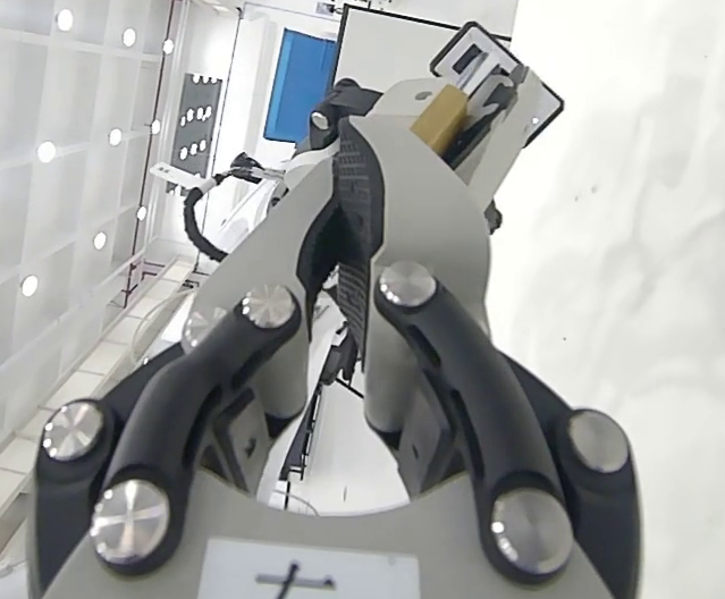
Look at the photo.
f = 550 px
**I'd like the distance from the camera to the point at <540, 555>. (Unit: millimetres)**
That's 79 millimetres.

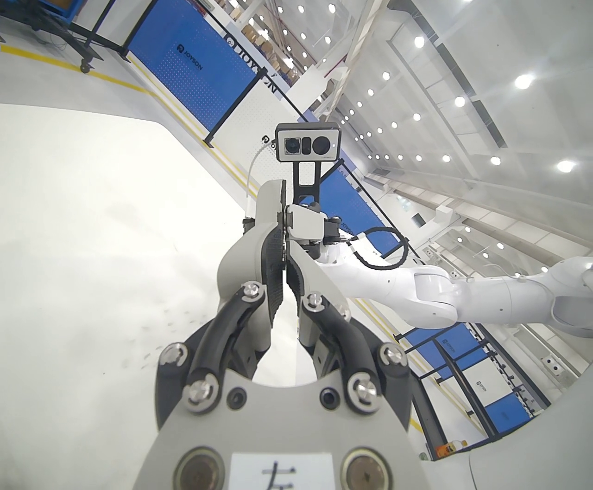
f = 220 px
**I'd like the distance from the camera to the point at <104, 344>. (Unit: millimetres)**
That's 195 millimetres.

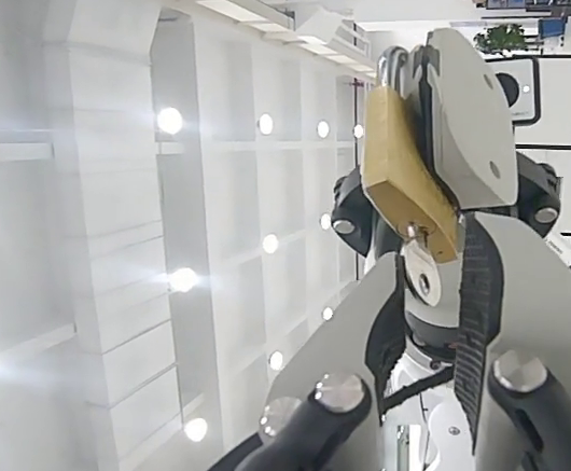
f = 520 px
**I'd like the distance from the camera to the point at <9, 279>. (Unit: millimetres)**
That's 4163 millimetres.

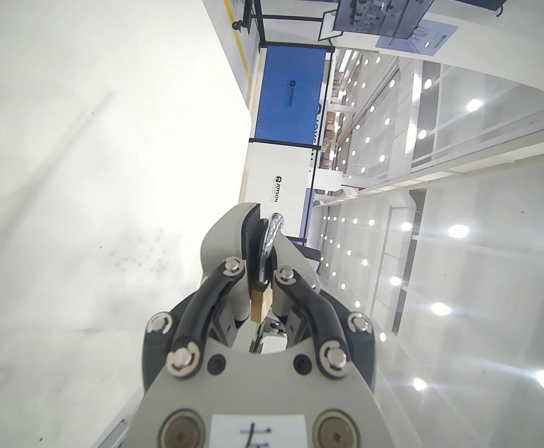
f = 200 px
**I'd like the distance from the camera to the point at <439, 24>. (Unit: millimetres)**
That's 2083 millimetres.

